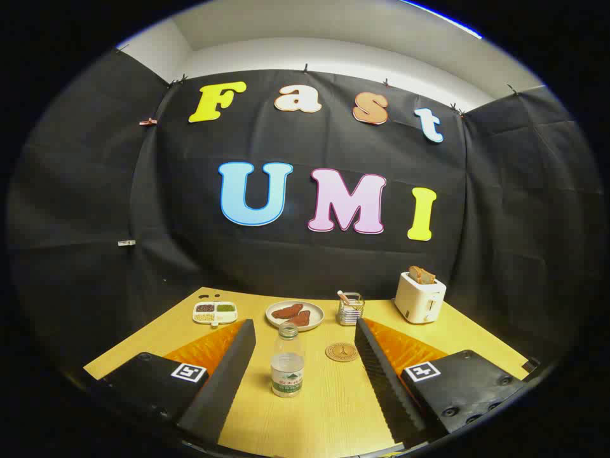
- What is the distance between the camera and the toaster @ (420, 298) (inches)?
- 23.5 in
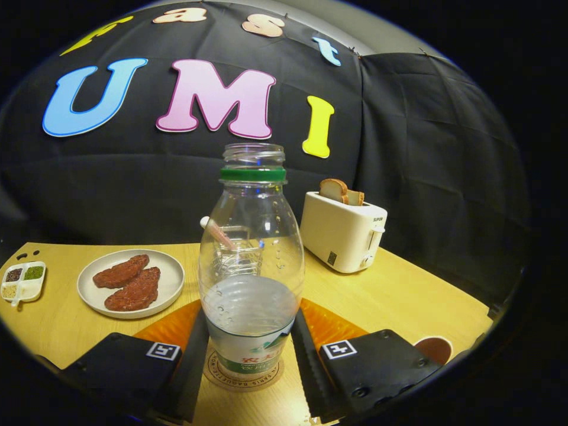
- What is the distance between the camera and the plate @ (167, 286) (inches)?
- 10.4 in
